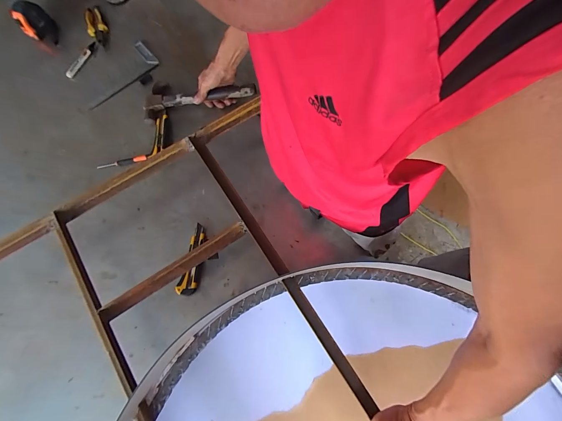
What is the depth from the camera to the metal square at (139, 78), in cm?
78.8
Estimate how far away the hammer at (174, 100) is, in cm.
72.9
